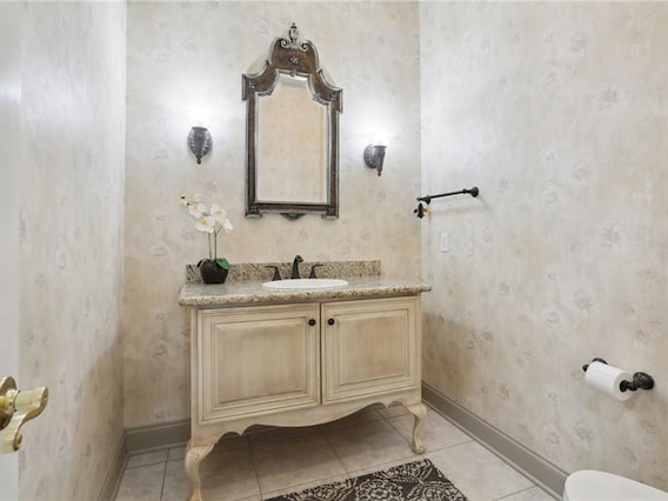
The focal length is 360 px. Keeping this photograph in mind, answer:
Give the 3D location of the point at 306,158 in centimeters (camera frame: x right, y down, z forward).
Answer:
(-17, -57, 223)

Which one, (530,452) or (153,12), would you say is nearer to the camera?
(530,452)

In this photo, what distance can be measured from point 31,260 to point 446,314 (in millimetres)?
2040

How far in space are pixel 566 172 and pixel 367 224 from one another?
1.19 meters

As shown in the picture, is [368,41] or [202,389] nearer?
[202,389]

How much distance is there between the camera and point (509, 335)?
1788 mm

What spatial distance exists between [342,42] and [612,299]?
6.87 feet

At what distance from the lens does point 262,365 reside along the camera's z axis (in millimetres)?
1599

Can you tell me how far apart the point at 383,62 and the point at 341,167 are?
801 mm

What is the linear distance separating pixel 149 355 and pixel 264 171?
1210 mm

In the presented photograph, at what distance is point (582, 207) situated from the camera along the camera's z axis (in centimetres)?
141

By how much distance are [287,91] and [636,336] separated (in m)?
2.10

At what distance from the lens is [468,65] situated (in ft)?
6.83

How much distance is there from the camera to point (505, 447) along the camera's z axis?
5.84ft

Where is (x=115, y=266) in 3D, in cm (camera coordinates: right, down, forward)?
(-103, 8, 174)

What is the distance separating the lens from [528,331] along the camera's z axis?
1678mm

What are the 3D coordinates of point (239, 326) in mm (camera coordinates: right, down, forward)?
(-407, 329, 1565)

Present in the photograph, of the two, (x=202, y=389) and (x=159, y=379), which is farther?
(x=159, y=379)

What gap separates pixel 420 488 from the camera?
1.59 meters

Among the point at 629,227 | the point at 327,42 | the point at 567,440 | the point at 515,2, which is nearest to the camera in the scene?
the point at 629,227

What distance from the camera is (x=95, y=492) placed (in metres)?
1.39

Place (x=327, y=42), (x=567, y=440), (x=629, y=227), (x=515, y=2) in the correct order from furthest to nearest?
(x=327, y=42), (x=515, y=2), (x=567, y=440), (x=629, y=227)

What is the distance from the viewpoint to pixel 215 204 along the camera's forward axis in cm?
207
